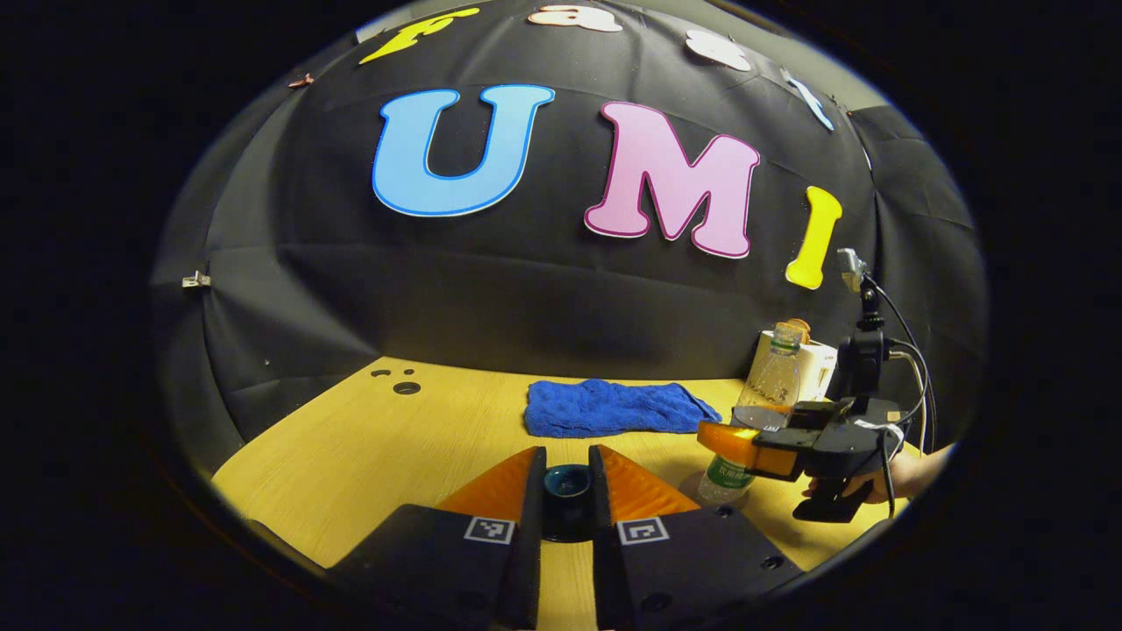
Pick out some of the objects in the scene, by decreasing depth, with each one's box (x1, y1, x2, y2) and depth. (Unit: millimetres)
1. blue cloth: [524, 379, 721, 437], 467 mm
2. pink letter M: [585, 102, 760, 259], 409 mm
3. blue letter U: [373, 85, 555, 216], 374 mm

